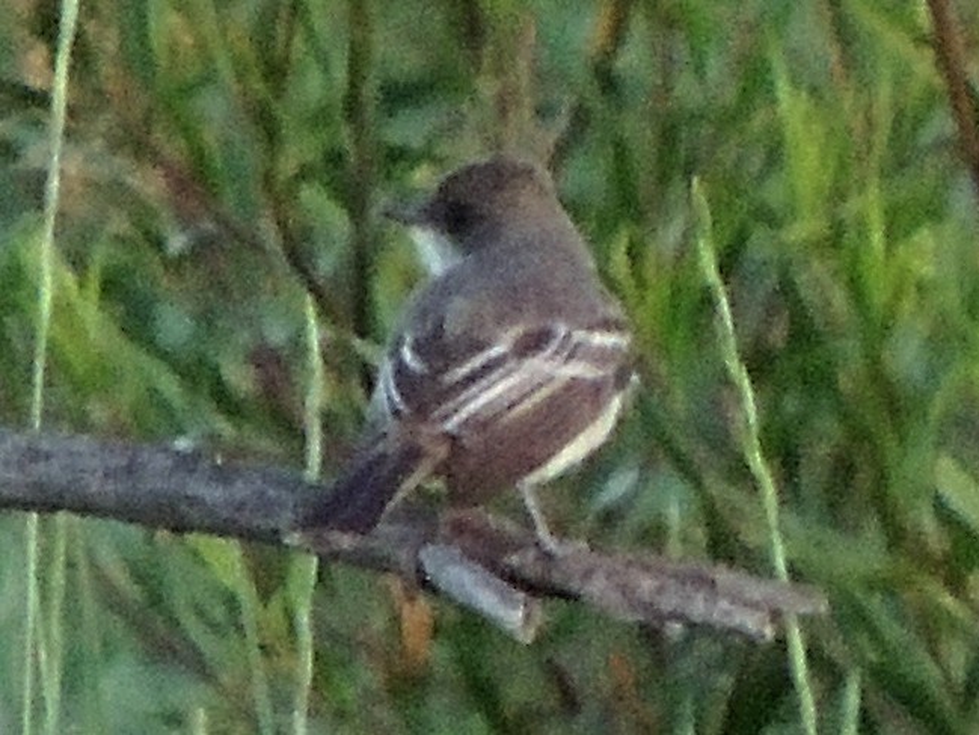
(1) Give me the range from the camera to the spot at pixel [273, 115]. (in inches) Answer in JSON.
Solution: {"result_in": 29.4}
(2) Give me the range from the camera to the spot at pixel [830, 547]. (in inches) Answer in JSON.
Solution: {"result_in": 27.8}
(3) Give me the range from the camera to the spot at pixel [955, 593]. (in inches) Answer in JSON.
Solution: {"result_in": 27.8}
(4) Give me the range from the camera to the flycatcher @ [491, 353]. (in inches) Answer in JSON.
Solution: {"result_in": 30.1}
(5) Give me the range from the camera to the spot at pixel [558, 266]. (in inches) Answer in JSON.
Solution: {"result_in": 32.0}
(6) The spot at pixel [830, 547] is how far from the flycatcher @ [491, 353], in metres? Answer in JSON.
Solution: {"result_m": 0.101}
